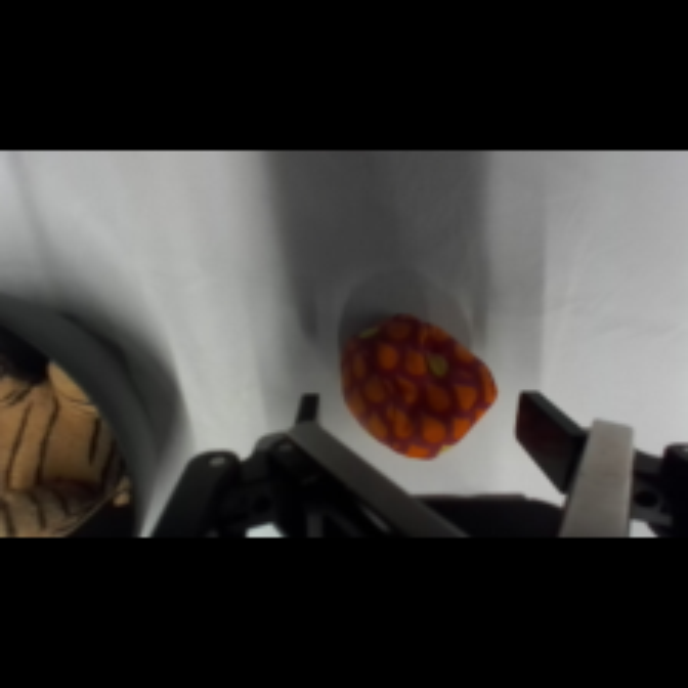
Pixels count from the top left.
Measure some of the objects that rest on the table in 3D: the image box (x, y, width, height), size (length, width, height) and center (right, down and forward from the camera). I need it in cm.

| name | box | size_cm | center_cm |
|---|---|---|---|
| orange patterned beanbag | [341, 316, 157, 145] | [6.2, 5.7, 5.2] | [3.1, 1.5, 18.2] |

